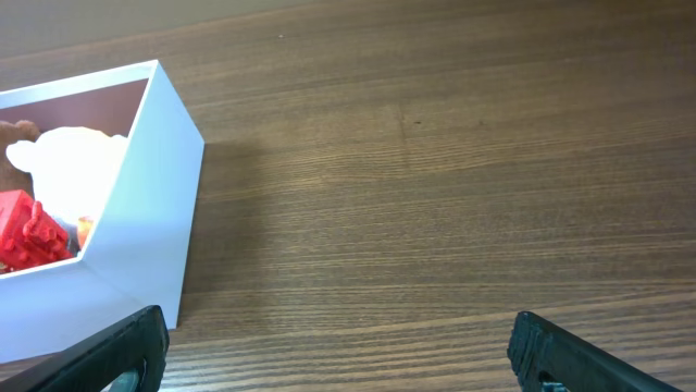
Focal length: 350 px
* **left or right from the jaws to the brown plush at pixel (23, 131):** left
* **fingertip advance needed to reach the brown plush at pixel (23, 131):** 21 cm
